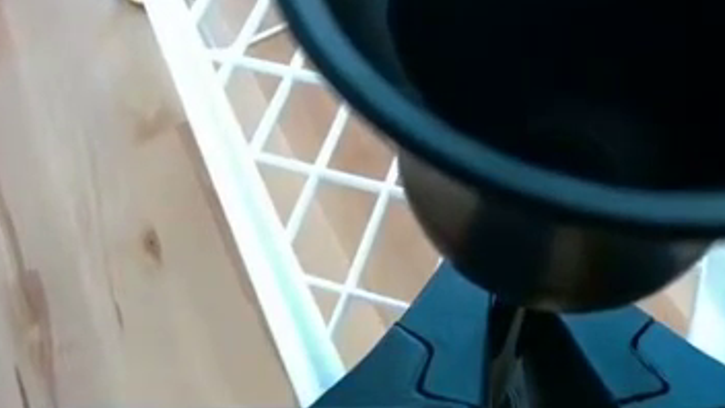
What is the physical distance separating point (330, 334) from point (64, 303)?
240mm

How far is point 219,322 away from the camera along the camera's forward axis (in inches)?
14.39

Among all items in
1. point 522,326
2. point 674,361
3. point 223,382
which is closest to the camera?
point 674,361

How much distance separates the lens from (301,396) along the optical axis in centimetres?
18.5

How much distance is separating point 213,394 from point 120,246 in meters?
0.105

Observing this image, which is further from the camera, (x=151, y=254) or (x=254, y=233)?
(x=151, y=254)

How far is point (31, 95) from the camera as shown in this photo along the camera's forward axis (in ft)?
1.507

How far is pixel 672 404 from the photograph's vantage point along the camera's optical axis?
57mm

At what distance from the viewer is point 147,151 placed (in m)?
0.423

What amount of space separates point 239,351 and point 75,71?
23.1 cm

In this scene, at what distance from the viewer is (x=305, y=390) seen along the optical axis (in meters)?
0.186

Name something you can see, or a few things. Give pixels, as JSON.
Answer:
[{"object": "black candle stick holder", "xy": [651, 21]}]

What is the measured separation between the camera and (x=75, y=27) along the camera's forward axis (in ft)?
1.579

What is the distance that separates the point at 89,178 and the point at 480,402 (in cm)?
40.1

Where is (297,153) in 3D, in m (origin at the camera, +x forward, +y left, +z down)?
(0.404, 0.037, -0.030)

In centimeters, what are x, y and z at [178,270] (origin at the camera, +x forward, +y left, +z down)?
(38.4, 9.8, 3.6)

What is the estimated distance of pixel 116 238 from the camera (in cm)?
40.1
